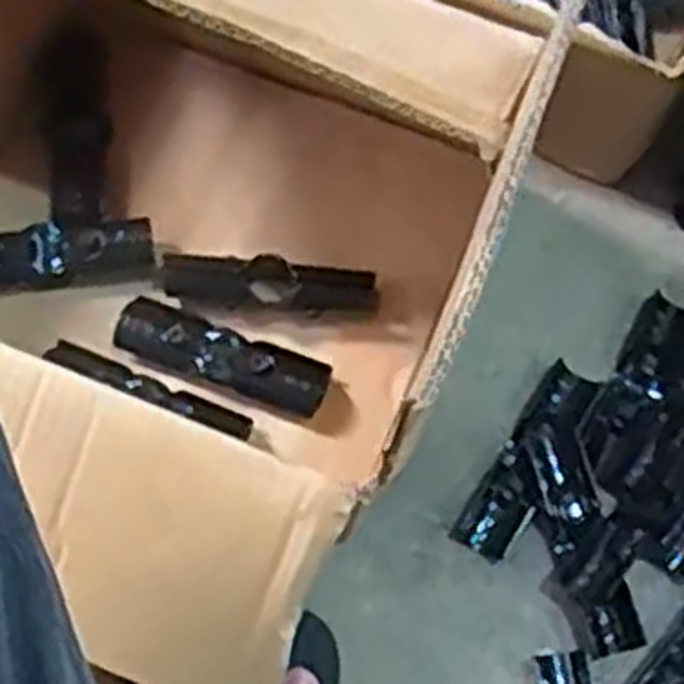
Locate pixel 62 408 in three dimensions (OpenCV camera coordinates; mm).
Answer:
(-139, 33, 570)

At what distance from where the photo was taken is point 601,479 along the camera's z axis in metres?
0.705

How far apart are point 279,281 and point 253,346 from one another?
0.156 ft

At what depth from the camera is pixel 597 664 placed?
2.199 feet

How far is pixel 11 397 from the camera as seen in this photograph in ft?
1.876

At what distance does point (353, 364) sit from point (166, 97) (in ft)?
0.729

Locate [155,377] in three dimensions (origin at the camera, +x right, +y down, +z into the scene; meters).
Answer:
(-0.113, 0.022, 0.697)

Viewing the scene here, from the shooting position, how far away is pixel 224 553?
0.563m

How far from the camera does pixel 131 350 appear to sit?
2.295 ft

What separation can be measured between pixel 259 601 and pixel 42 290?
0.862 ft

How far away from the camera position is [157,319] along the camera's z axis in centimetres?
71.8

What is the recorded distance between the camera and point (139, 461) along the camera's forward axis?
56.5 cm

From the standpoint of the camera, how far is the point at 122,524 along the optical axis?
0.572 meters

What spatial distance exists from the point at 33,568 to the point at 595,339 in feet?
1.392

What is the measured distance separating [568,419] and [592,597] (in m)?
0.111

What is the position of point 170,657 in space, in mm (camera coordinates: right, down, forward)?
(-88, 160, 582)

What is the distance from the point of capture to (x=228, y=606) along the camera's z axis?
0.569 m

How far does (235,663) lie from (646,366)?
1.057 feet
